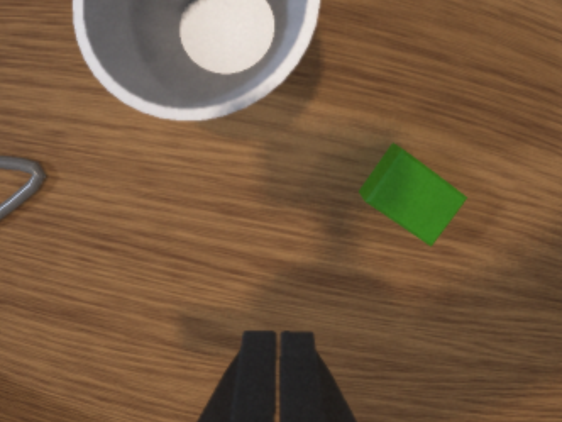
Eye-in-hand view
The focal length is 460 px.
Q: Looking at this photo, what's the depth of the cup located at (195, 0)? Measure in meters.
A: 0.180 meters or so.
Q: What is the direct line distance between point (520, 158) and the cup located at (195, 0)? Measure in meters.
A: 0.169 meters
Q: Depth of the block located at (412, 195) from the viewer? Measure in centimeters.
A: That's 18.8 centimeters.
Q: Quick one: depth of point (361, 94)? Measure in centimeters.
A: Looks like 19.6 centimeters.
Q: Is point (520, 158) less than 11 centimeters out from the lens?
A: nope
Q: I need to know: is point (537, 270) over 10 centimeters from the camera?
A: yep
